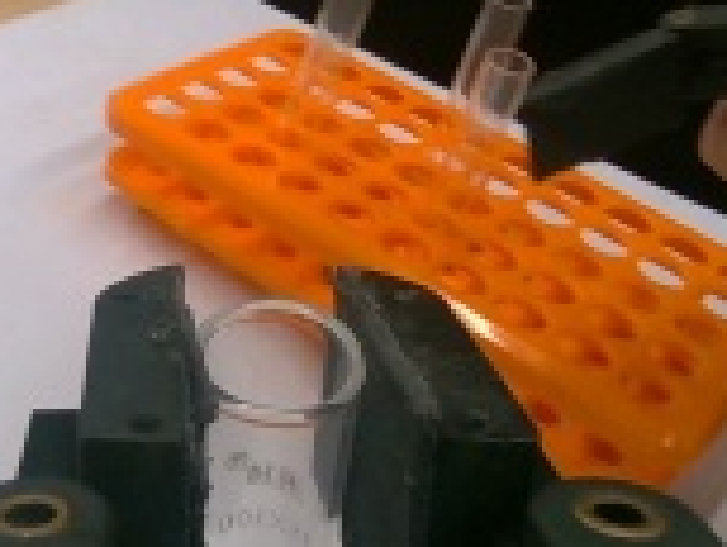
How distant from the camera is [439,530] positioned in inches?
3.23

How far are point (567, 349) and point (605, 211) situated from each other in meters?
0.091

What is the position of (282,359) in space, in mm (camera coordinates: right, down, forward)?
(-8, 8, 101)

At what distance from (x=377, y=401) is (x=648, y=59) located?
18.7 cm

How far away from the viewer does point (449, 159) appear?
41.9cm

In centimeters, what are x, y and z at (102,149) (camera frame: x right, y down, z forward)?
(-11.6, -5.5, 45.0)

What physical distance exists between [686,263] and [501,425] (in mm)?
330

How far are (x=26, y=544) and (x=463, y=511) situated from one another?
0.034 metres

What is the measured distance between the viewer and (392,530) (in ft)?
0.283

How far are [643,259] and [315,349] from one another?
1.014 ft

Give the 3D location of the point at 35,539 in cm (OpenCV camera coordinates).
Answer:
(-2.2, 1.8, 6.7)

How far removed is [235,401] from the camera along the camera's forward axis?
0.091 meters

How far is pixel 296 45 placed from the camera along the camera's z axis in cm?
47.4

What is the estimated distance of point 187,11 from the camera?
586 millimetres

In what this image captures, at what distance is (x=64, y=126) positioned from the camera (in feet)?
1.496

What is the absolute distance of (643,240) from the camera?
40.2 cm

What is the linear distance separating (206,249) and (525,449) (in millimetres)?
319

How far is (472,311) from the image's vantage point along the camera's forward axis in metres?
0.337
